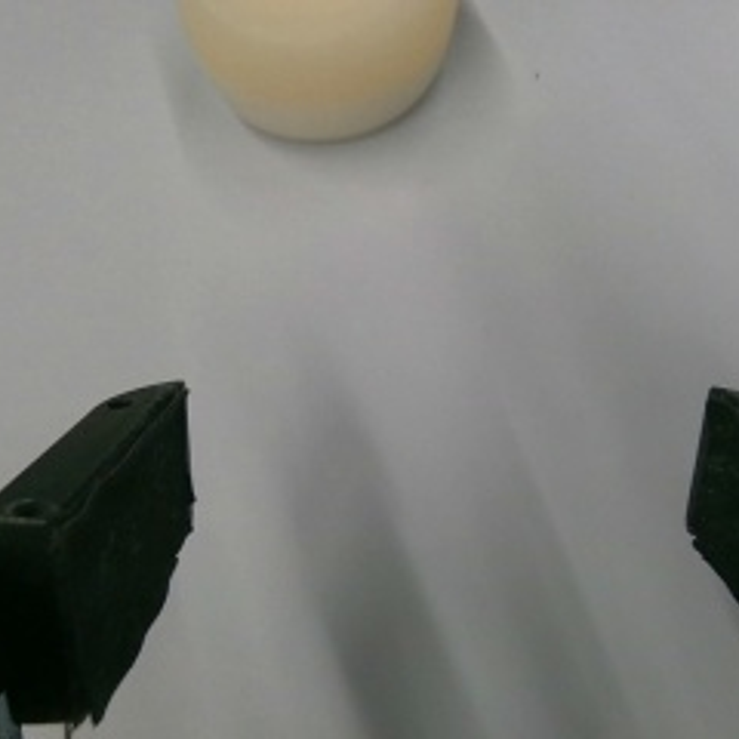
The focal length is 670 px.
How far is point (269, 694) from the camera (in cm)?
13.3
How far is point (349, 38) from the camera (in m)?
0.141
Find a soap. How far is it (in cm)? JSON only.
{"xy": [318, 60], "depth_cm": 14.3}
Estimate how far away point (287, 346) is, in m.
0.156
